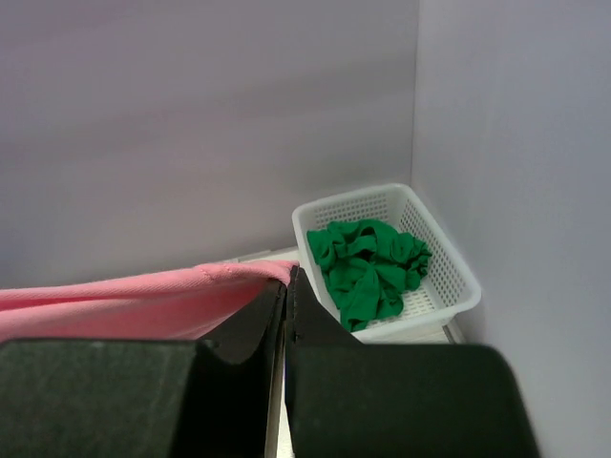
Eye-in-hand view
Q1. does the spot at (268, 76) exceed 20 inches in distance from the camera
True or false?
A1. true

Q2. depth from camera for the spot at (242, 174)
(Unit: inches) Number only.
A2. 29.5

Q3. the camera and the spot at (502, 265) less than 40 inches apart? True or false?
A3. true

